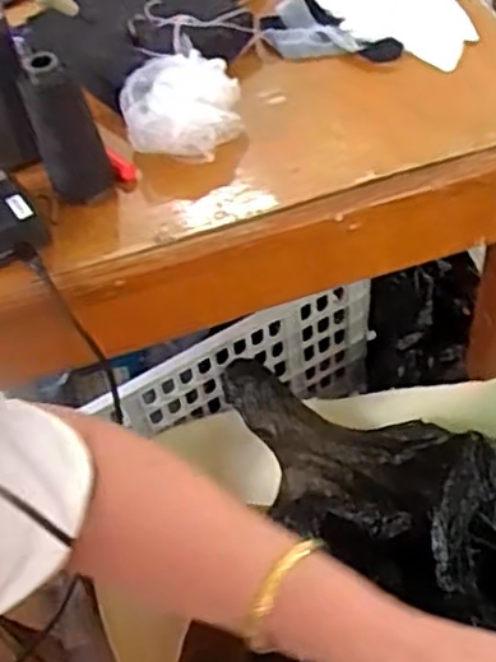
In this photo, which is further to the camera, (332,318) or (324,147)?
(332,318)

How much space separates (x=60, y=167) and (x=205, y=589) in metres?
0.37

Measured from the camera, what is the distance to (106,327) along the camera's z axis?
67.9 cm

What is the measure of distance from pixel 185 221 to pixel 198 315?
10.0 centimetres

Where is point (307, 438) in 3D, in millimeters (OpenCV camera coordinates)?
(70, 126, 944)

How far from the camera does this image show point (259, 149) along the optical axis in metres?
0.69

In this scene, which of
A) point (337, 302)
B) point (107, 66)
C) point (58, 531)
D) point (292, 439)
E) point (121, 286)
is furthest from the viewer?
point (337, 302)

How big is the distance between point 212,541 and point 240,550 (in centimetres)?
1.5

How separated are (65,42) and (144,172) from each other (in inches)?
7.19

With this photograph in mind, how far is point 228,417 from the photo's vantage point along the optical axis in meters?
1.04

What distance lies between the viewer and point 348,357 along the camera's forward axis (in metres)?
1.15

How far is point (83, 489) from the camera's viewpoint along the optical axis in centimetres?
39.5

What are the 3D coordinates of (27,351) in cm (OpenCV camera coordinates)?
(-18.2, 1.8, 68.7)

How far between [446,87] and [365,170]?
0.442ft

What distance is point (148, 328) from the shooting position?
70.2 centimetres

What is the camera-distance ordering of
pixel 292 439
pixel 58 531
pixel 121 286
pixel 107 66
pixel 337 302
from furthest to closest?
pixel 337 302 → pixel 292 439 → pixel 107 66 → pixel 121 286 → pixel 58 531

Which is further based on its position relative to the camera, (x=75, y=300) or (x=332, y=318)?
(x=332, y=318)

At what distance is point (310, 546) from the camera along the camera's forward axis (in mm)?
402

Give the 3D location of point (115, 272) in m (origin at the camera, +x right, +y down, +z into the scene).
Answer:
(-0.100, -0.043, 0.629)

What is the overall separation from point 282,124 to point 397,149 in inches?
4.33

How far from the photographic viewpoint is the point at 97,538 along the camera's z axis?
1.340 feet

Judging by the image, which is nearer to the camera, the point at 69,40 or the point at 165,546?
the point at 165,546

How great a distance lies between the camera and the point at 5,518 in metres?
0.34
